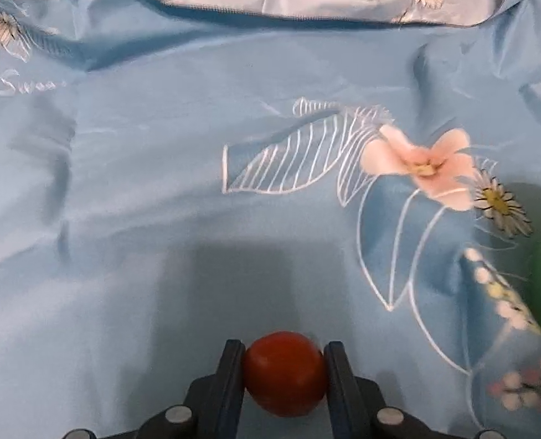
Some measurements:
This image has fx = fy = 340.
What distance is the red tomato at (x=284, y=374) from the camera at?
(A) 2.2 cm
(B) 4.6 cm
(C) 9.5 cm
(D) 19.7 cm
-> (C)
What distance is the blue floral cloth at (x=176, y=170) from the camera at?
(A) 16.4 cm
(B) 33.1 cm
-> (A)
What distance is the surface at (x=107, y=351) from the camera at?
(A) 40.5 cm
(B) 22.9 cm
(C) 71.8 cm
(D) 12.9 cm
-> (D)
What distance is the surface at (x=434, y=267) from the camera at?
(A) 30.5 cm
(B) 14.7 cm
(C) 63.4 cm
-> (B)
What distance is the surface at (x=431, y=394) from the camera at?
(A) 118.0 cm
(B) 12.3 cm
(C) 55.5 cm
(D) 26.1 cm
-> (B)
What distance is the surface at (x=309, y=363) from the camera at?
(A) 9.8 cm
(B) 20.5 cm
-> (A)
